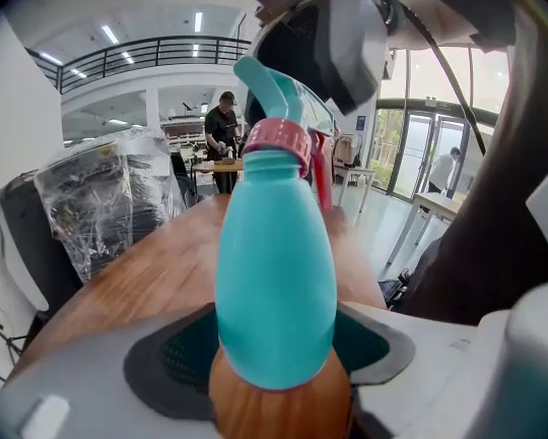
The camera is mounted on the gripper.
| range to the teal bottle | 2 inches. |
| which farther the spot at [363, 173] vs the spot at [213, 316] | The spot at [363, 173]. |
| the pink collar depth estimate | 2 inches. |
